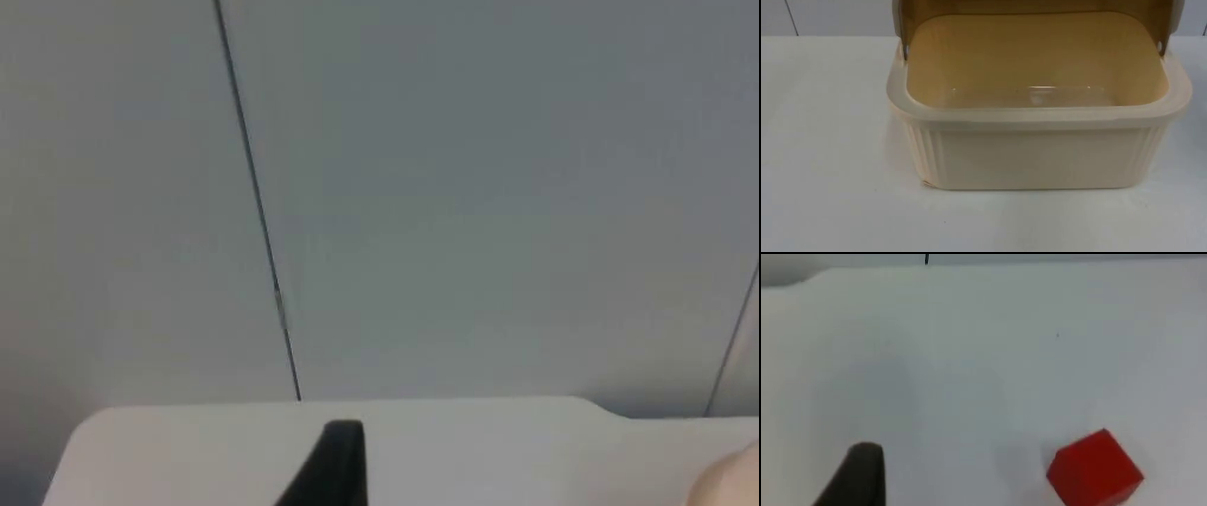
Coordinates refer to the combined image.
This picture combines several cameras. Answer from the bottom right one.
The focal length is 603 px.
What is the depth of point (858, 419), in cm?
55.0
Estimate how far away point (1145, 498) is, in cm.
51.2
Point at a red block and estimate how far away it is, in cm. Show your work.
Location: (1093, 475)
Opposite edges: (1059, 497), (1124, 451)
Apparent span = √((1124 − 1059)² + (497 − 451)²) = 80 px
Actual span ≈ 6.7 cm
Depth = focal length × actual span / apparent span = 603 × 6.7 / 80 = 50.5 cm
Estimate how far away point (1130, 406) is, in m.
0.573
